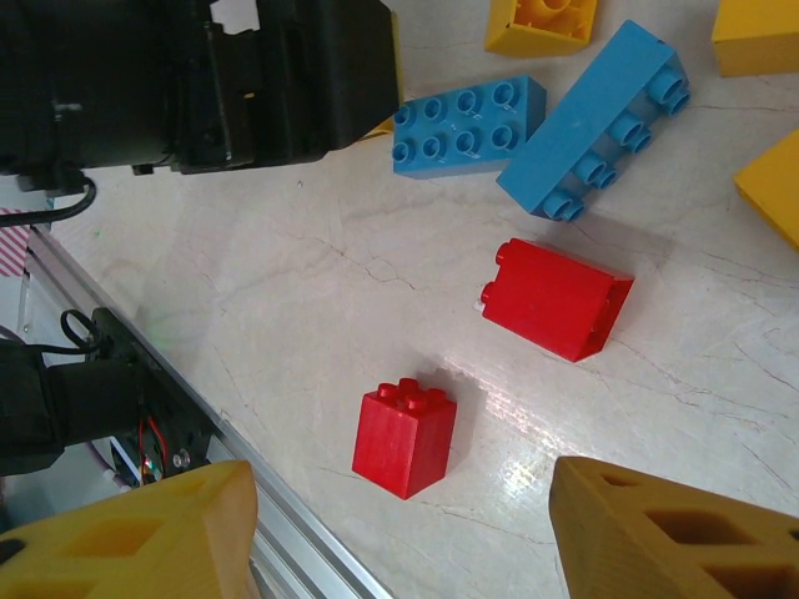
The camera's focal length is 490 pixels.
[request] Passing an item from the spot of the sloped red brick @ x=556, y=296 to the spot of the upright red brick @ x=403, y=437, which image direction does it move: left or right?
a) right b) left
[reply] b) left
[request] If this photo were flipped top-to-bottom, would the sloped red brick @ x=556, y=296 appear to the right or left of the upright red brick @ x=403, y=437?
a) right b) left
[reply] a) right
